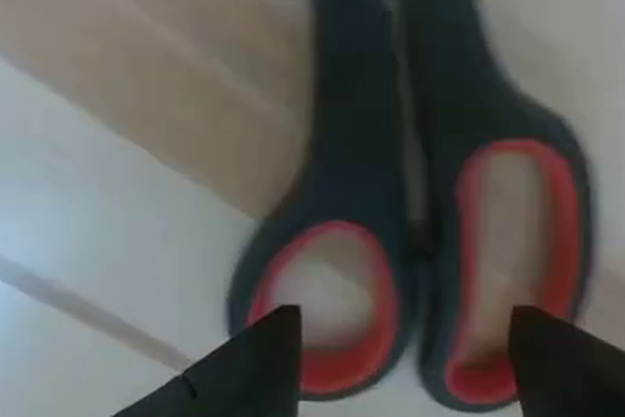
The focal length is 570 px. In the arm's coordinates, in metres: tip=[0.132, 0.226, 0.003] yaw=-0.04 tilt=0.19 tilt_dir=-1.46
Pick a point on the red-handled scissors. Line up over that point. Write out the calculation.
Red-handled scissors: pixel (405, 263)
Where the gripper would land: (401, 284)
Error right in the picture ≈ 0.001 m
Error up in the picture ≈ 0.005 m
Picture right, in the arm's axes = (cos(yaw), sin(yaw)) = (cos(-0.04), sin(-0.04)) = (0.999, -0.040)
Picture up, in the arm's axes = (-sin(yaw), cos(yaw)) = (0.040, 0.999)
Move = error right · picture right + error up · picture up = 0.001 · (0.999, -0.040) + 0.005 · (0.040, 0.999) = (0.001, 0.005) m
New position = tip + move = (0.132, 0.226) + (0.001, 0.005) = (0.133, 0.231) m
Length of the move = √(0.001² + 0.005²) = 0.005 m
Lined up before the move (within 0.02 m)? 0.005 < 0.02, so yes
